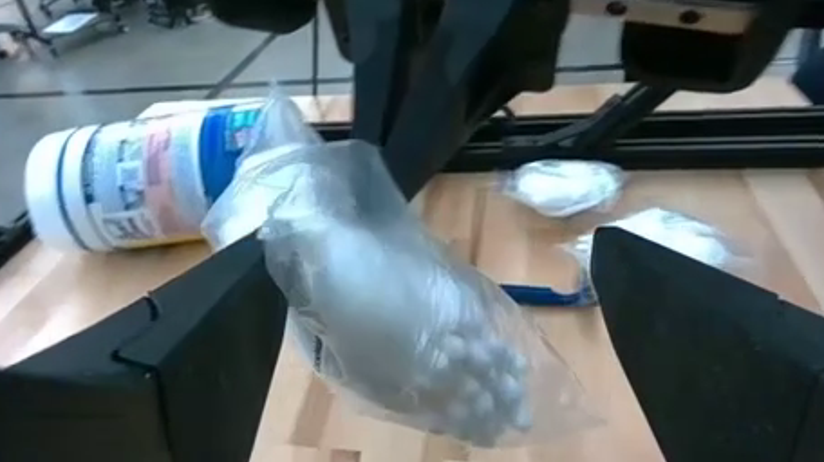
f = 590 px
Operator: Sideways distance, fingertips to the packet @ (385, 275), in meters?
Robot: left 0.011 m
